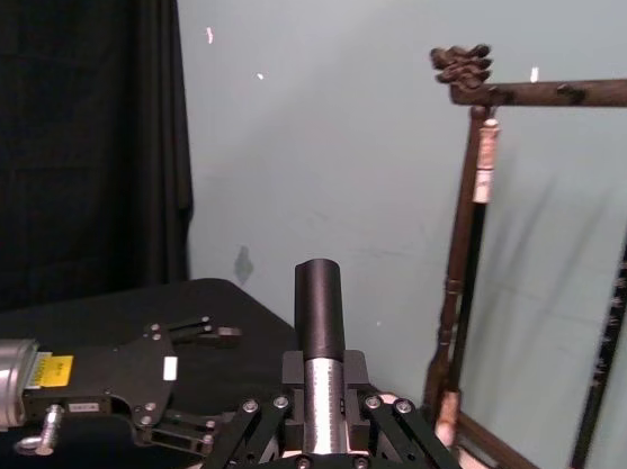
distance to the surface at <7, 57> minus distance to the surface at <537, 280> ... 288 millimetres
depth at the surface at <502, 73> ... 392 millimetres
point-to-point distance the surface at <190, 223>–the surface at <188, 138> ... 172 millimetres
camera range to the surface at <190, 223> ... 910 millimetres
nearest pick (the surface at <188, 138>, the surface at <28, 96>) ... The surface at <28, 96>
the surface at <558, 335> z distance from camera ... 380 millimetres
